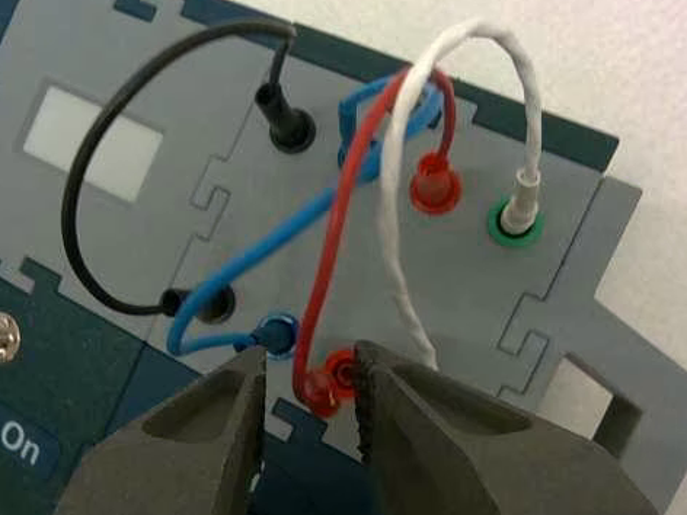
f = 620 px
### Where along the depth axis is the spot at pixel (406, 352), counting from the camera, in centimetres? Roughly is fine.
18 centimetres.

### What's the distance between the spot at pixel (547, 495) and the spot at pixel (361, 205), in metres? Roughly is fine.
0.11 metres.

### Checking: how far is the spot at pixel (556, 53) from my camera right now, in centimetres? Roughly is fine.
26 centimetres.

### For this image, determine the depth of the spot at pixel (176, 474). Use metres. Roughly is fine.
0.08 metres.

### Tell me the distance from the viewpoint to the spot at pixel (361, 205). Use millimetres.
181 millimetres.

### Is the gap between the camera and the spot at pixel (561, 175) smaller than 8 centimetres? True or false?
False.

